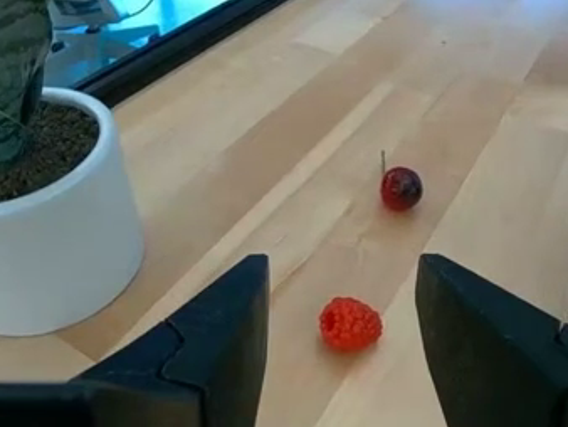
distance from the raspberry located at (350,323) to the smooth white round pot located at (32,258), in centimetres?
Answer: approx 13 centimetres
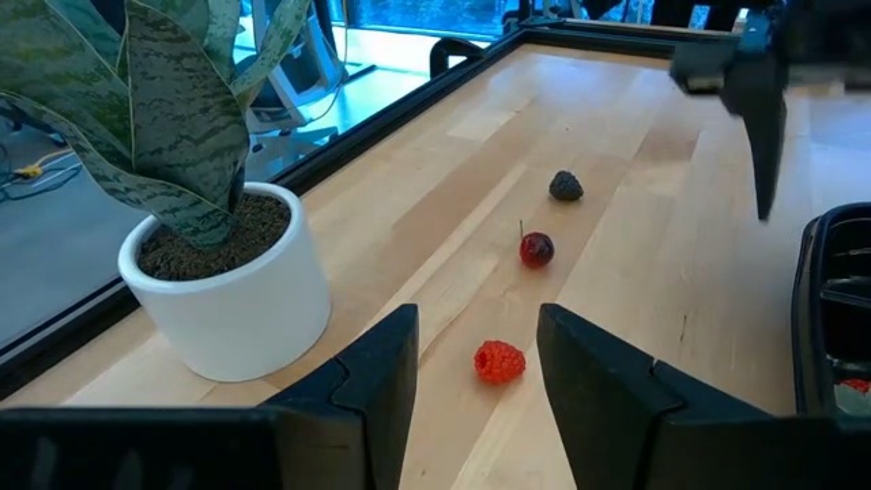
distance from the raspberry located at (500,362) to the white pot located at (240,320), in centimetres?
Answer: approx 13 centimetres
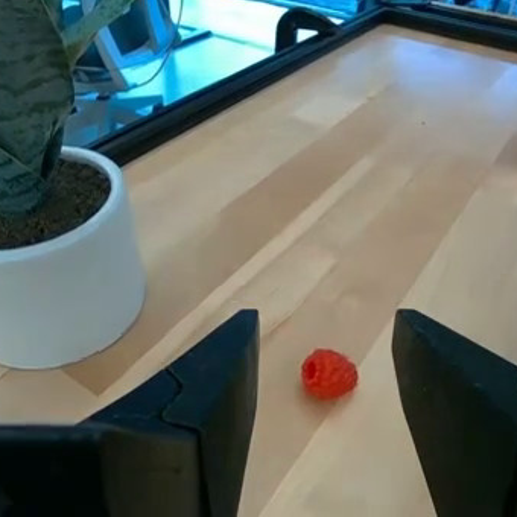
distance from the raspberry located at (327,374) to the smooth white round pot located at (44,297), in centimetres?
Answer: approx 13 centimetres
